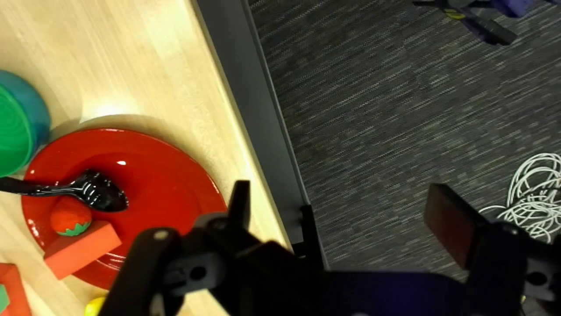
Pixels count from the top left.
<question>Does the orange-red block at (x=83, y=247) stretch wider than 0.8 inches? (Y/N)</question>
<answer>Y</answer>
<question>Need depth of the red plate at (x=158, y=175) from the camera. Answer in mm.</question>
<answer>400 millimetres</answer>
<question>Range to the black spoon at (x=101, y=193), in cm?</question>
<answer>39 centimetres</answer>
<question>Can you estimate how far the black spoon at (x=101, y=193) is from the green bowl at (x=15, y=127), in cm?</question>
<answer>12 centimetres</answer>
